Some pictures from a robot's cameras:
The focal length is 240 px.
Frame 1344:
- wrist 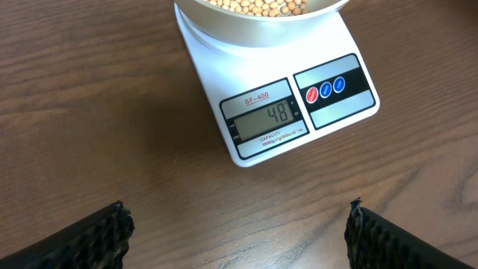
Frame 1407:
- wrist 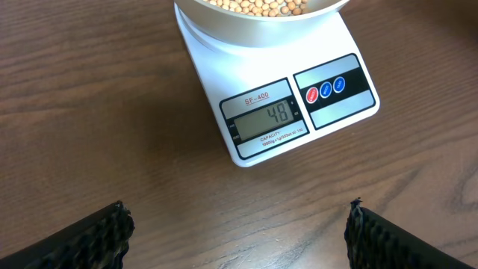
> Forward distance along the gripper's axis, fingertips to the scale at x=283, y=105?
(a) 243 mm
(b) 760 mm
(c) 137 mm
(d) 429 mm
(c)
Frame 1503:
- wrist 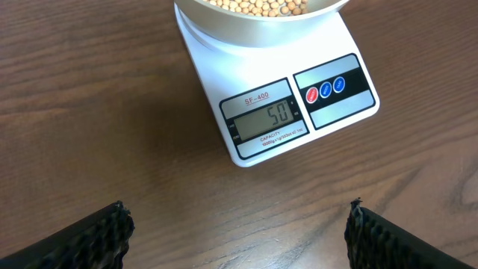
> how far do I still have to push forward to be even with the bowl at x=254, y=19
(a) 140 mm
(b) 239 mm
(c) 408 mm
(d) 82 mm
(d)
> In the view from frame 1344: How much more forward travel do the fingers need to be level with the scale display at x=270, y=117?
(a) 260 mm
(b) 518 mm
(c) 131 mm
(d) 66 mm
(c)
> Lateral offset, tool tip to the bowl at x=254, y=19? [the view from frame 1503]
8 mm to the right.
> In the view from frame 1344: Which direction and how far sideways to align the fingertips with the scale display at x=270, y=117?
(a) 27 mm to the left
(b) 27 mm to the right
(b)
